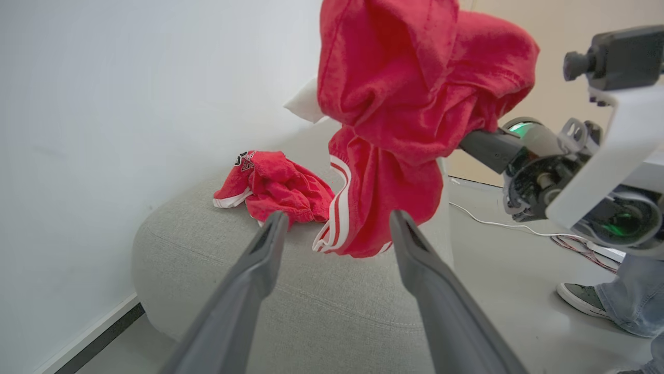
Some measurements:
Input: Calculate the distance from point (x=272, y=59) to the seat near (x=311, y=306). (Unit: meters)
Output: Roughly 0.816 m
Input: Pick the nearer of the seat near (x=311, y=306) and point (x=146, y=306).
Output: The seat near (x=311, y=306)
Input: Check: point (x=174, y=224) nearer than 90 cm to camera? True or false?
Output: True
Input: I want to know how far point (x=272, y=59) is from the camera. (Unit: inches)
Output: Roughly 34.5 in
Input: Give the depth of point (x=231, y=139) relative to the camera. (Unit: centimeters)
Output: Roughly 77.3 cm
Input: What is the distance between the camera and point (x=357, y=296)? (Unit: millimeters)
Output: Roughly 332 mm
